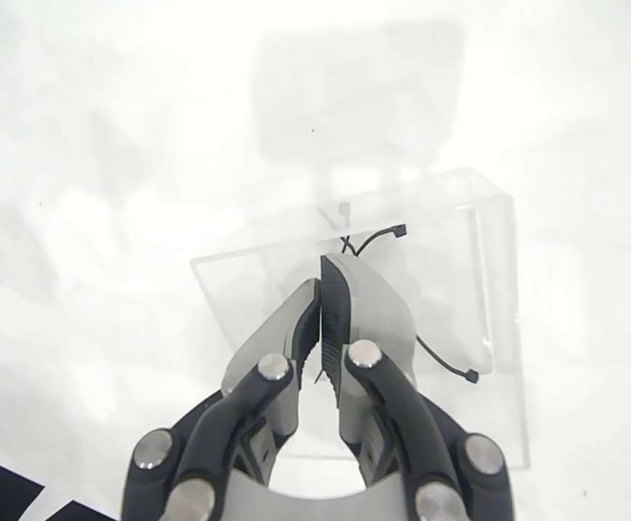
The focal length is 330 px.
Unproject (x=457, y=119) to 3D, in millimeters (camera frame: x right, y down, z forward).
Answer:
(46, -45, 107)

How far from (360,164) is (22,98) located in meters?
0.152

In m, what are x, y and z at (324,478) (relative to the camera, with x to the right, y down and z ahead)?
(0.006, 0.137, 0.198)

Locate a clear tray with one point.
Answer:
(497, 323)

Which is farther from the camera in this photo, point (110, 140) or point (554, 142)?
point (110, 140)

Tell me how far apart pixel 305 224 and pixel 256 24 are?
0.228 ft

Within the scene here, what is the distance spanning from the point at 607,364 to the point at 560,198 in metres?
0.071

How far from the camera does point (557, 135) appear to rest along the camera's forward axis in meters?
0.101

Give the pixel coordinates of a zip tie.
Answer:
[383, 234]

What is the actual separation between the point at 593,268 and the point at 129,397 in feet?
0.871

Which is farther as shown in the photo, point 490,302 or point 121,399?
point 121,399

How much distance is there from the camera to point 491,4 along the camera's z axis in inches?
3.72

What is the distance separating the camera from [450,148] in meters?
0.110

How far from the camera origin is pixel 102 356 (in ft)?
0.685

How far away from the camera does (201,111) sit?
129 mm

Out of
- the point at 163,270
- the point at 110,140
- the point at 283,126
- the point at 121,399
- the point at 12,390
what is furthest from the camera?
the point at 12,390

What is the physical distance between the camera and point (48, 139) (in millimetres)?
154

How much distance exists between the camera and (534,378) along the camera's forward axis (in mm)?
134

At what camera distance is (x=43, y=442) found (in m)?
0.281
